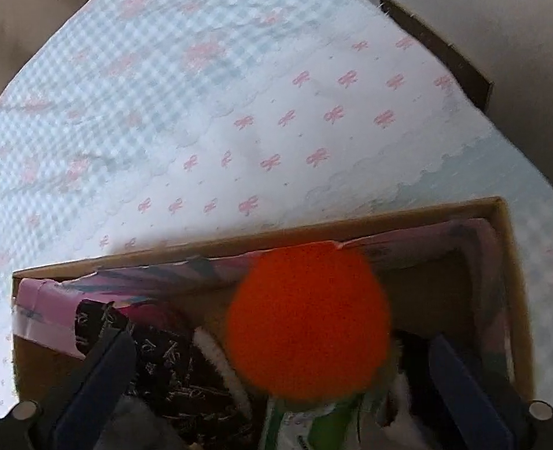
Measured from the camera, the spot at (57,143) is 37.4 centimeters away.
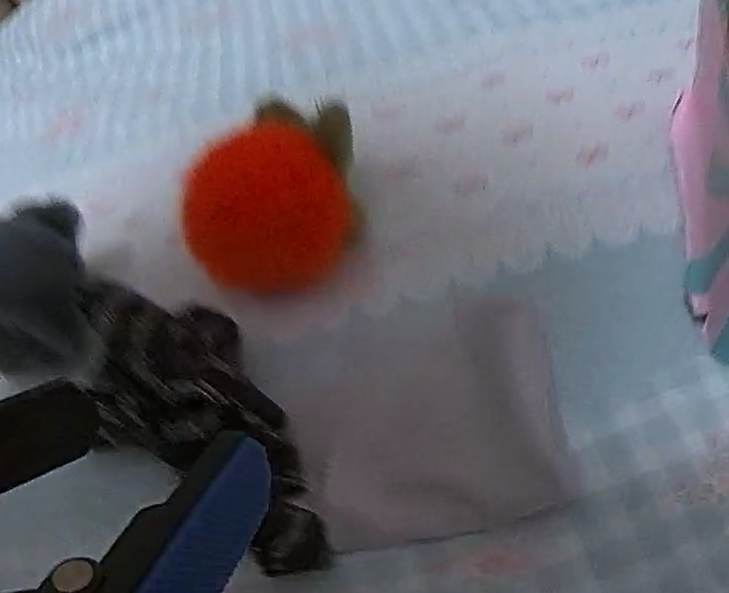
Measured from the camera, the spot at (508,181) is 27.9 centimeters away.
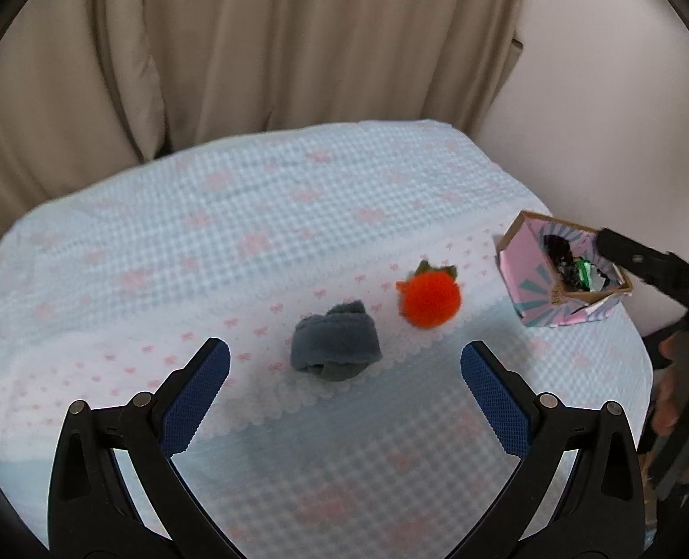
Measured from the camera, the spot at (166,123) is 49.7 centimeters away.
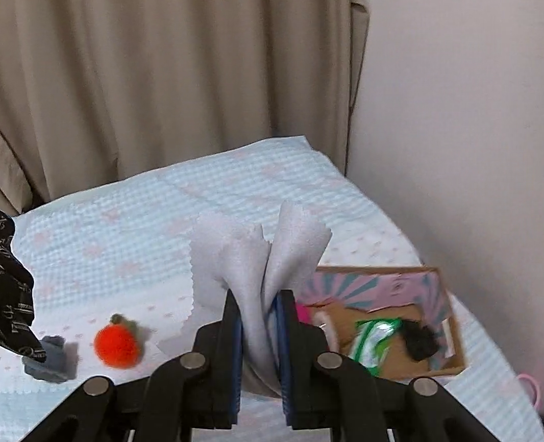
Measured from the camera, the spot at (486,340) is 42.5 centimeters away.
